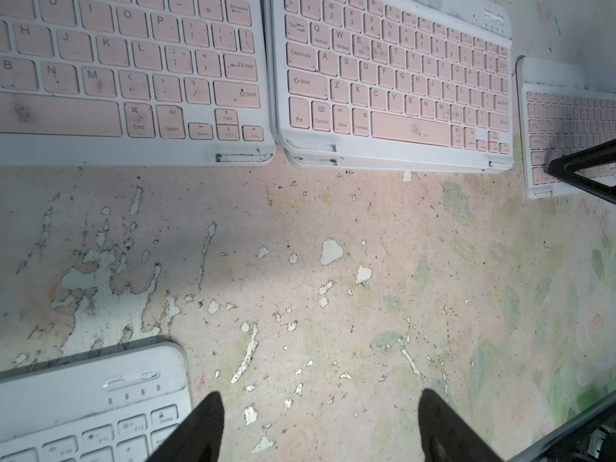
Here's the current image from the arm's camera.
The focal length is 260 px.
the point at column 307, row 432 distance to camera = 7.6 inches
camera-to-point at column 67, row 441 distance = 5.8 inches
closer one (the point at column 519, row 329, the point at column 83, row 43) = the point at column 83, row 43
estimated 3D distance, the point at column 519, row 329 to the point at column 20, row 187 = 17.0 inches
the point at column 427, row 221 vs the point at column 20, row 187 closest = the point at column 20, row 187
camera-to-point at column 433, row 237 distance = 9.3 inches
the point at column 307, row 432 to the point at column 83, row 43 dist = 10.7 inches
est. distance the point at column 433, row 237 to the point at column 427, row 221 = 0.6 inches
